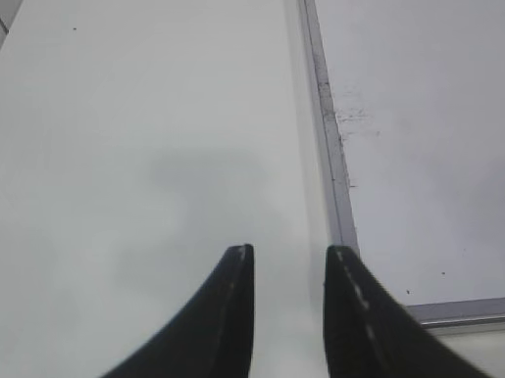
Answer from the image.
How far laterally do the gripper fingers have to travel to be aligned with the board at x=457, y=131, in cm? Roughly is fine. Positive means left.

-14

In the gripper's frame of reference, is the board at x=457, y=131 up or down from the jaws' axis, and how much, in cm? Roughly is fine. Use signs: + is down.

5

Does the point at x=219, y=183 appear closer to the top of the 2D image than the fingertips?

yes

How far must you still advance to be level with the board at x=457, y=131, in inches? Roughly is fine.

11

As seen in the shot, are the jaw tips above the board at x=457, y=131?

no

